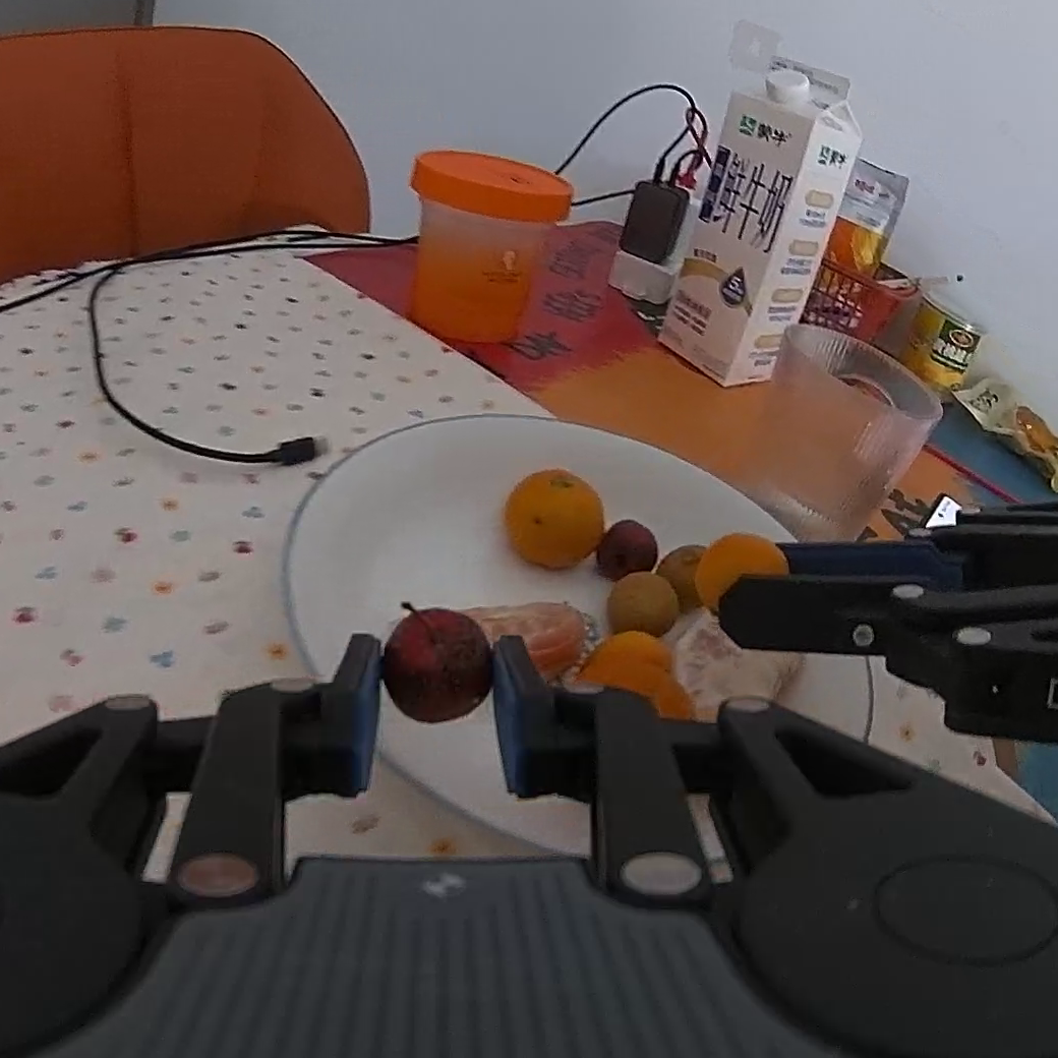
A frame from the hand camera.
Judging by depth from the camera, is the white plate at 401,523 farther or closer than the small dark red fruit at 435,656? Farther
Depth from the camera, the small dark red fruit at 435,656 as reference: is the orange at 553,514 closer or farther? Farther
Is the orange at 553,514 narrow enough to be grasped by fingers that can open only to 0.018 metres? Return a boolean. False
